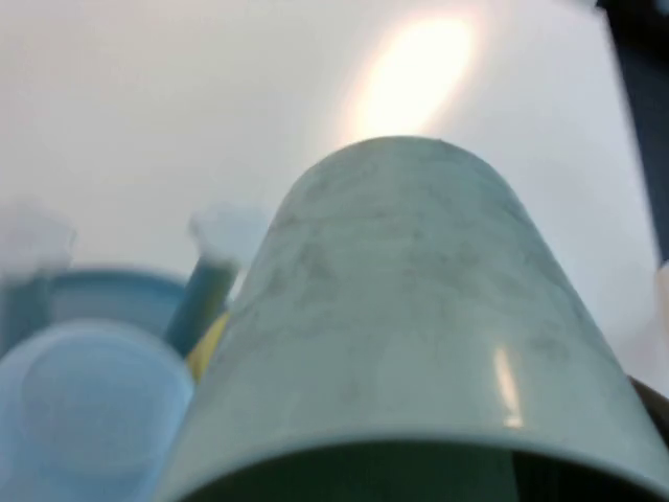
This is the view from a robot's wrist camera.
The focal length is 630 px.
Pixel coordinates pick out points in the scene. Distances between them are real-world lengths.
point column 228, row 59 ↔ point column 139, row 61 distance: 7.2 cm
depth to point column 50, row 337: 19.7 cm
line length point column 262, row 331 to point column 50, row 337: 13.5 cm
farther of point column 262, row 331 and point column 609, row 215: point column 609, row 215
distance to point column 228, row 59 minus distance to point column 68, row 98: 8.2 cm
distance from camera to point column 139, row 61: 47.6 cm
